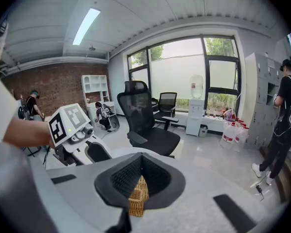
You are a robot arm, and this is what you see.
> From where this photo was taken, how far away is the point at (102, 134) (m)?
1.98 m.
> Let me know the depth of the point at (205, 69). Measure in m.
1.48 m.
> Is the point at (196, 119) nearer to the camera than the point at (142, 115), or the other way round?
The point at (142, 115).
